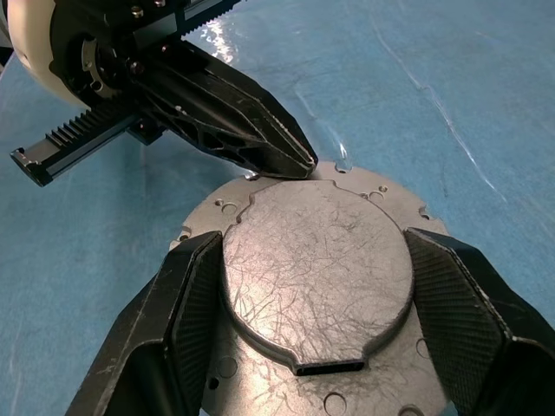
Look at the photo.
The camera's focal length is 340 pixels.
Camera distance of the lid at (316, 278)?
3.5 inches

If I'm looking through this camera, how far away is point (116, 361)?
2.3 inches

What depth would a depth sensor at the camera report for point (470, 236)?
5.6 inches

What's the depth of point (192, 276) in this frame?
3.0 inches

Please estimate how far point (499, 321) lies from the lid at (316, 278).
1.6 inches

